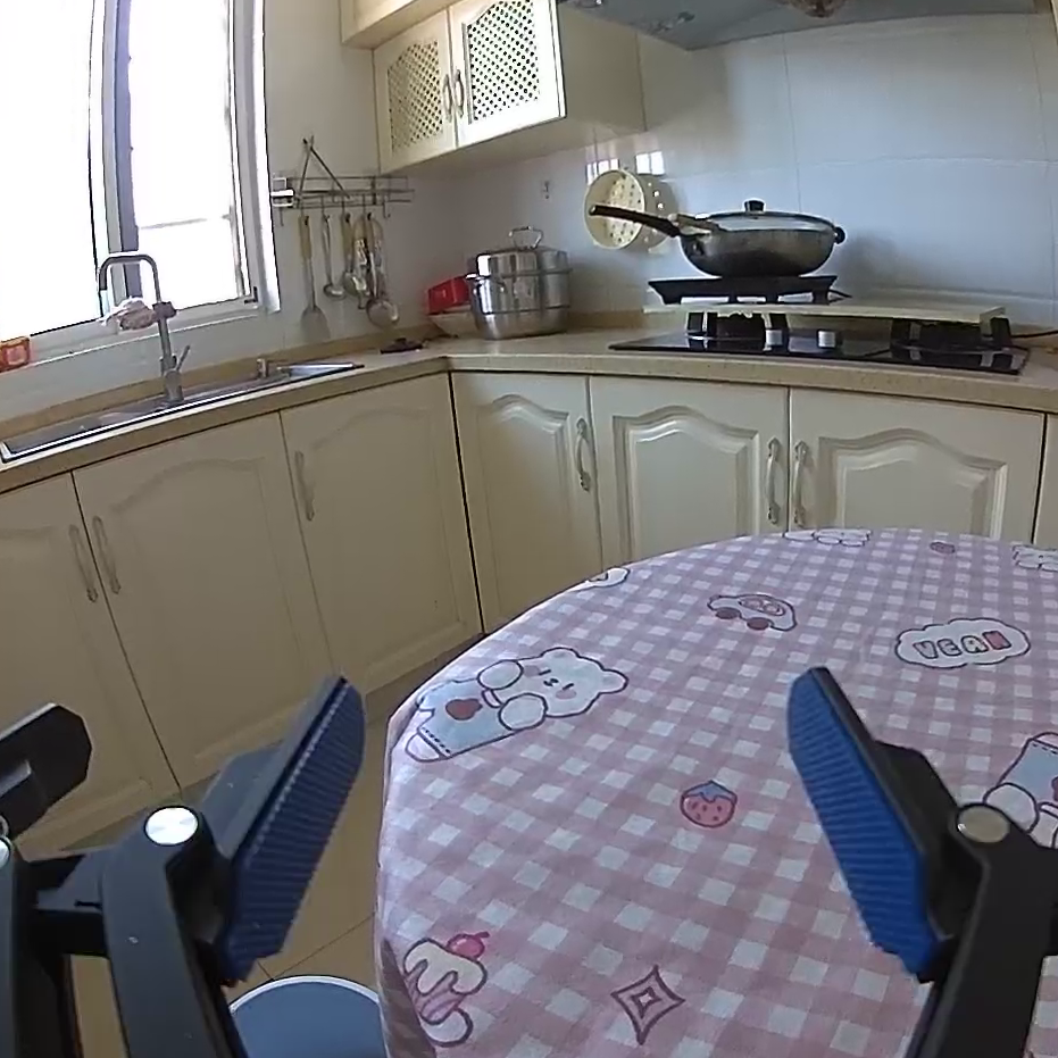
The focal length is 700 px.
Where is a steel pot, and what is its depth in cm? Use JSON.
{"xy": [518, 283], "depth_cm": 174.8}
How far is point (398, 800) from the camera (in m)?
0.312
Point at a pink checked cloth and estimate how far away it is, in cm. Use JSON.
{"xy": [644, 1006], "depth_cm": 19.4}
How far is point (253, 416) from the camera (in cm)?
119.4
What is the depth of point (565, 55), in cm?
139.6
